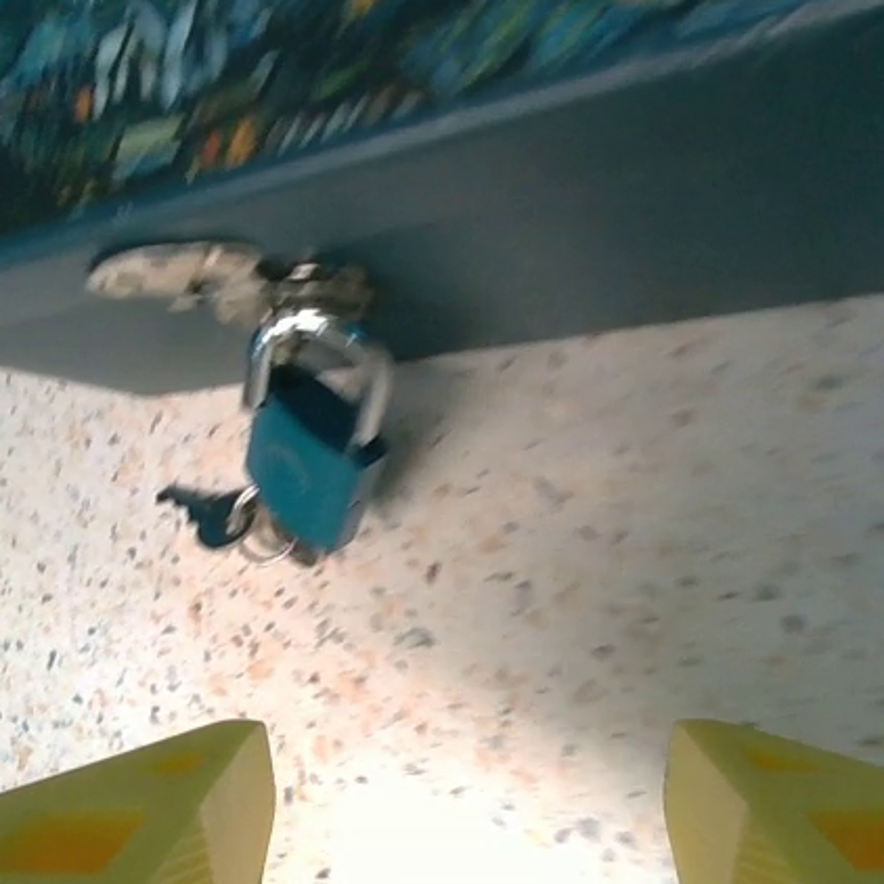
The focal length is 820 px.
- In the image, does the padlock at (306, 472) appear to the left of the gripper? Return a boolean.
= true
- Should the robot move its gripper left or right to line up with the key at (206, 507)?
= left
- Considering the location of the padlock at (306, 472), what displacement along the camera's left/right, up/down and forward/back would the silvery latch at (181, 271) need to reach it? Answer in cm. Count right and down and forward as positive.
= [0.6, 2.3, 4.3]
